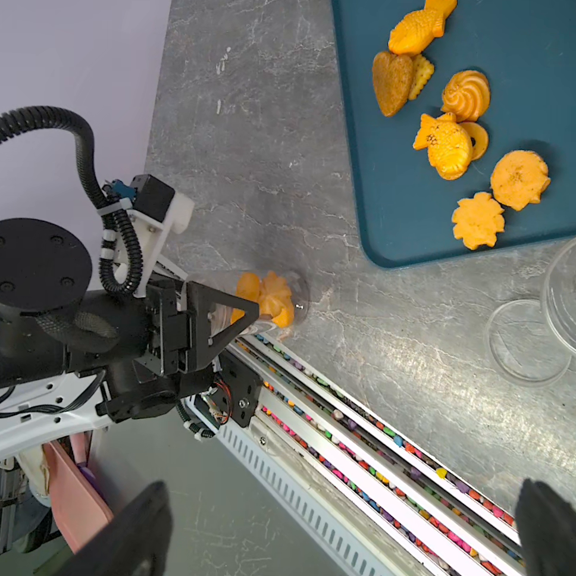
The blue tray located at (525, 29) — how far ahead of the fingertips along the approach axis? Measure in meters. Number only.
0.304
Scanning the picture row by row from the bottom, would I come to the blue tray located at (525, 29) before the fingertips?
no
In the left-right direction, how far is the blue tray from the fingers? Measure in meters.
0.140 right
